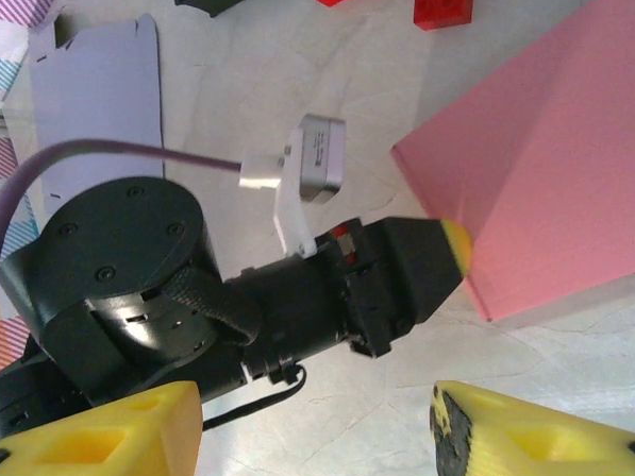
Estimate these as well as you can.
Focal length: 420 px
1. What is the distance between the camera and pixel column 77, row 432?
a) 6.9 centimetres
b) 4.6 centimetres
a
2. What depth does the camera see pixel column 250, row 329 at?
a) 8.8 centimetres
b) 17.9 centimetres
c) 4.3 centimetres
b
3. What is the depth value of pixel column 124, row 356?
a) 6.7 centimetres
b) 10.1 centimetres
c) 4.4 centimetres
d) 15.2 centimetres
d
4. Relative to the camera, is pixel column 81, row 261 farther off than pixel column 334, row 475?
a) Yes
b) No
b
